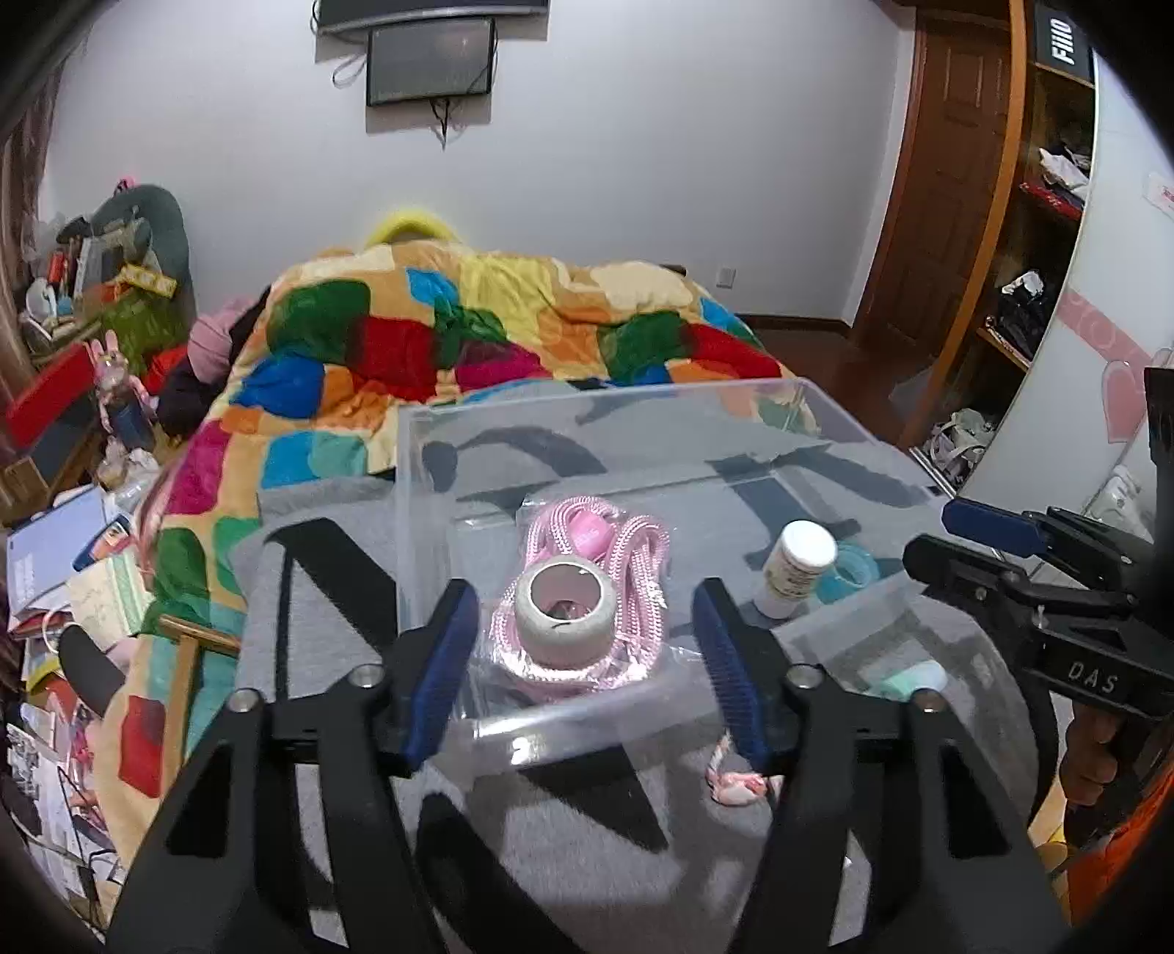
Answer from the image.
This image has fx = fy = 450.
Going straight from the white tape roll @ (564, 604) to the colourful patchwork quilt @ (352, 336) covers 54.2 cm.
In camera coordinates, the colourful patchwork quilt has a depth of 53.9 cm.
In reality, the white tape roll is 3.6 cm wide.
